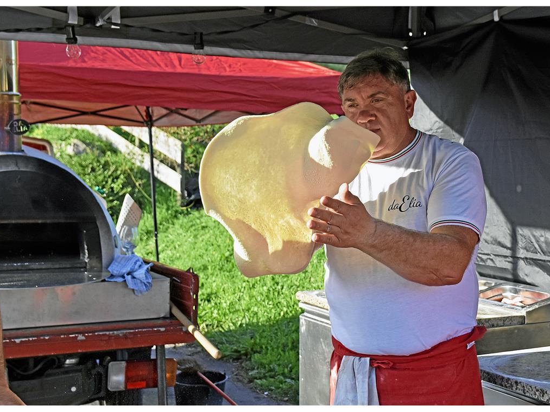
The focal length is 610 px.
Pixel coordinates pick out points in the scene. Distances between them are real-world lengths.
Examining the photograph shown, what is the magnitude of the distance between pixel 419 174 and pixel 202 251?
7597mm

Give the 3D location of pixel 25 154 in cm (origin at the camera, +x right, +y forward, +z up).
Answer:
(-144, 355, 30)

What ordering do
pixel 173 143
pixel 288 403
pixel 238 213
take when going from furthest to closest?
pixel 173 143, pixel 288 403, pixel 238 213

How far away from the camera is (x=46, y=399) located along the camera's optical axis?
116 inches

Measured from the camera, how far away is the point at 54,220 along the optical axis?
3666 mm

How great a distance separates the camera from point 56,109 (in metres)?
7.10

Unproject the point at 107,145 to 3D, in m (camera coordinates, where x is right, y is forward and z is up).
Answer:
(-3.53, 12.92, 1.28)

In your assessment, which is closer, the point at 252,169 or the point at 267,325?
the point at 252,169

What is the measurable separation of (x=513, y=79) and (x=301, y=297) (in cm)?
164

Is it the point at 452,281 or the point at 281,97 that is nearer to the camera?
the point at 452,281

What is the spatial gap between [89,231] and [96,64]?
1585mm

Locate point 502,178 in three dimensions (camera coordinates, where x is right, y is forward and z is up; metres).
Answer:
(1.27, 3.39, 0.15)

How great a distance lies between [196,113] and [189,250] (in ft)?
8.49

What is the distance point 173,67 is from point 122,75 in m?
0.44

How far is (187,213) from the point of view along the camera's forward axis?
11457mm

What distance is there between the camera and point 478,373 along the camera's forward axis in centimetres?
193

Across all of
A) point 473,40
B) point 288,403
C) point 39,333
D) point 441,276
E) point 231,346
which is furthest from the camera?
point 231,346

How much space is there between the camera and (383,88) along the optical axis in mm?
1840

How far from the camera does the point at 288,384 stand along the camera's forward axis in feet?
16.1

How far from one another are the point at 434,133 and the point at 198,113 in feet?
14.2

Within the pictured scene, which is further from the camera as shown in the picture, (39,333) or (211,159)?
(39,333)

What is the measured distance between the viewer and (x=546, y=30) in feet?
9.81

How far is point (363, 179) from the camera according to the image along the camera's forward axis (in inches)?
74.9
